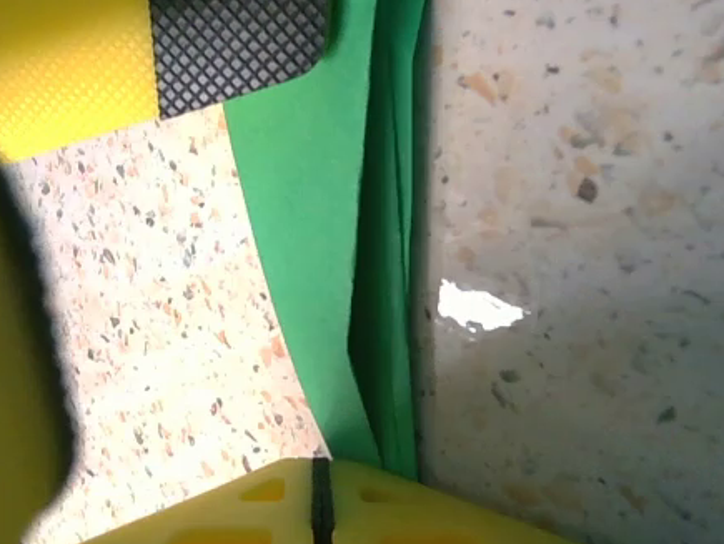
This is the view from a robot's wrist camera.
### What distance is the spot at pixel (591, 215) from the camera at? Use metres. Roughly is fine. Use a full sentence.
The distance between the lens and the spot at pixel (591, 215) is 0.06 metres.

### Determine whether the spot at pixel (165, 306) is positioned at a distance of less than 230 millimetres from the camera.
yes

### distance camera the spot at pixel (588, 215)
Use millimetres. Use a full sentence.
From the viewpoint of this photo, the spot at pixel (588, 215) is 63 millimetres away.

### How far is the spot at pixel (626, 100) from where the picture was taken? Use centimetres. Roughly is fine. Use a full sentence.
The spot at pixel (626, 100) lies at roughly 6 centimetres from the camera.

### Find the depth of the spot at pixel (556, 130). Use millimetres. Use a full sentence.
From the lens, the spot at pixel (556, 130) is about 64 millimetres away.

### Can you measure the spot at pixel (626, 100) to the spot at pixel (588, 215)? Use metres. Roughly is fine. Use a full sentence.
The estimated distance from the spot at pixel (588, 215) to the spot at pixel (626, 100) is 0.01 metres.

